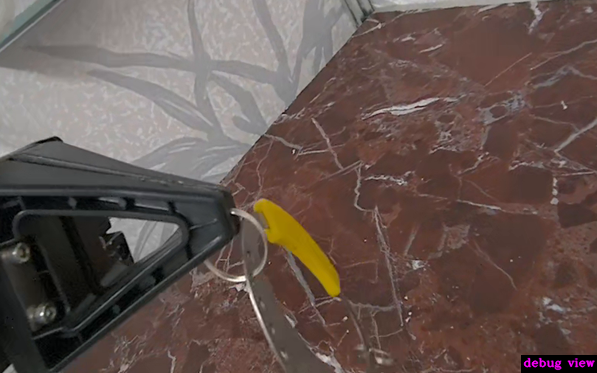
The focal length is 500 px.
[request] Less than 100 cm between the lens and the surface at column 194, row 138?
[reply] yes
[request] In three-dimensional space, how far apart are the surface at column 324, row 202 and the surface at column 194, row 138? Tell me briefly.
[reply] Best guess: 29.8 cm.
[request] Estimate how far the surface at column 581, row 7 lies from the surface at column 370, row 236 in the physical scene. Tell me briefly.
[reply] 34.1 cm or so.
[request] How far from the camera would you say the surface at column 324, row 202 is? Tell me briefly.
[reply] The camera is 59.1 cm from the surface at column 324, row 202.
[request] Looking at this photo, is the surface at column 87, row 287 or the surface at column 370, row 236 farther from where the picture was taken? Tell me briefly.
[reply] The more distant is the surface at column 370, row 236.
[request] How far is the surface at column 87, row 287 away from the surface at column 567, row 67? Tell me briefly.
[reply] Approximately 52.2 cm.
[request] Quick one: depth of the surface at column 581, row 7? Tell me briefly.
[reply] Approximately 58.5 cm.
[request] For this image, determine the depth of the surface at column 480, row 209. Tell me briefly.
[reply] About 47.1 cm from the camera.
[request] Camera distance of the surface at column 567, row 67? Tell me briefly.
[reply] 53.5 cm from the camera.
